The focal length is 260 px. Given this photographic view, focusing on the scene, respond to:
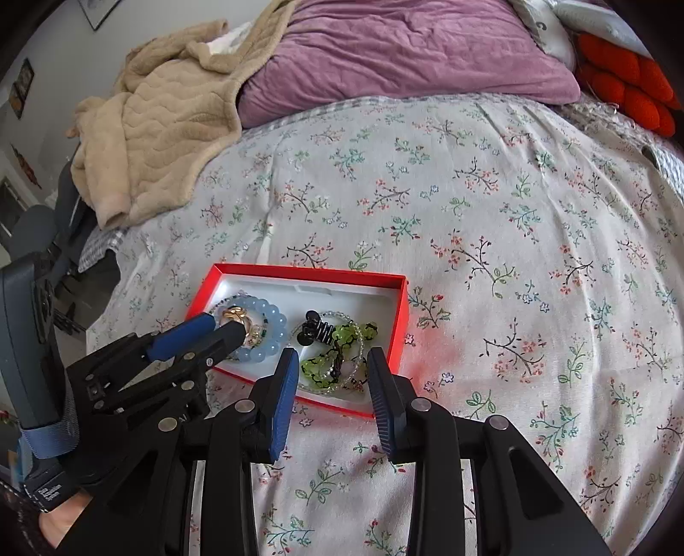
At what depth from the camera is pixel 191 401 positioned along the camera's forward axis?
10.6cm

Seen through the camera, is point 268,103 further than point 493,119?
Yes

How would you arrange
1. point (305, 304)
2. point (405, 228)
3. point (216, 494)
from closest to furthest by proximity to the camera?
point (216, 494) < point (305, 304) < point (405, 228)

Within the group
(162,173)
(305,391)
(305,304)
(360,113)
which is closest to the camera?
(305,391)

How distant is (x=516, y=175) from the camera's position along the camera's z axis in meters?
0.232

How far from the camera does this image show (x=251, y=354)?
0.189 meters

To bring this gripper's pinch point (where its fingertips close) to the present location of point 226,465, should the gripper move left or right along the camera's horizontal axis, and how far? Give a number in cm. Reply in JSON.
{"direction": "left", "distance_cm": 2.9}

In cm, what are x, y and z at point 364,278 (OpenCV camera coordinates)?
(2.1, -0.8, 18.5)

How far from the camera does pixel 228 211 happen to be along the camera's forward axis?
1.215 feet

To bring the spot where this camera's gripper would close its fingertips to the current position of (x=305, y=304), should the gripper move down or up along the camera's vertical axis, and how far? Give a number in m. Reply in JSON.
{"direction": "up", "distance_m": 0.024}

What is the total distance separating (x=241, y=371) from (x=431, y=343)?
0.490 feet

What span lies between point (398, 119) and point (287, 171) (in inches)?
7.18

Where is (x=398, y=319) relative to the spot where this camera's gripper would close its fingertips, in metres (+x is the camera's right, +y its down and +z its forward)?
(0.037, -0.018, 0.026)

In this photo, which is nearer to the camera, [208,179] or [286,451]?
[286,451]

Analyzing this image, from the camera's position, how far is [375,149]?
0.996 feet

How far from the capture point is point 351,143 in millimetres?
319

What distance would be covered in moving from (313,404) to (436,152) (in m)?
0.304

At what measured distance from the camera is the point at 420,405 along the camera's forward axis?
0.254ft

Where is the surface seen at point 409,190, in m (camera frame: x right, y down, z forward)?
(0.085, -0.112, 0.276)

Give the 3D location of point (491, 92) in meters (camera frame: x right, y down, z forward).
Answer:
(0.317, -0.397, 0.346)

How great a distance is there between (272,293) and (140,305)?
32.7cm

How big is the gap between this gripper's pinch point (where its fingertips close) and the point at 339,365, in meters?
0.039

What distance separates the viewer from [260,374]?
7.19 inches

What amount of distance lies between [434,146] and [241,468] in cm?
35.2

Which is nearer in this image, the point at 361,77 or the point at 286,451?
the point at 286,451

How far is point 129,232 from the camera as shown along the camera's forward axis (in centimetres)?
55.2

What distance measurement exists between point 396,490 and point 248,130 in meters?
0.729
